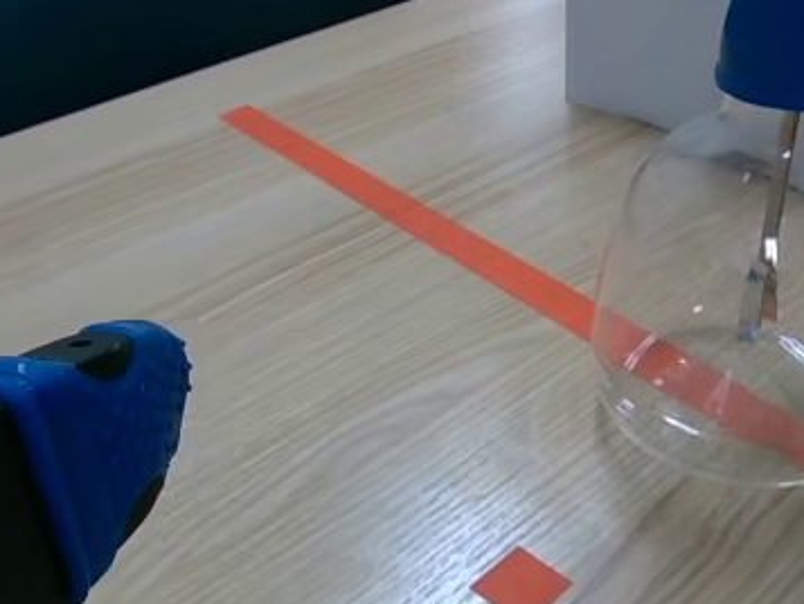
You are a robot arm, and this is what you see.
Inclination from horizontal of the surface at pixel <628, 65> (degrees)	86 deg
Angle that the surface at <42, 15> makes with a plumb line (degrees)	35 deg
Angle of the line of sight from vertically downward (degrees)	54 deg
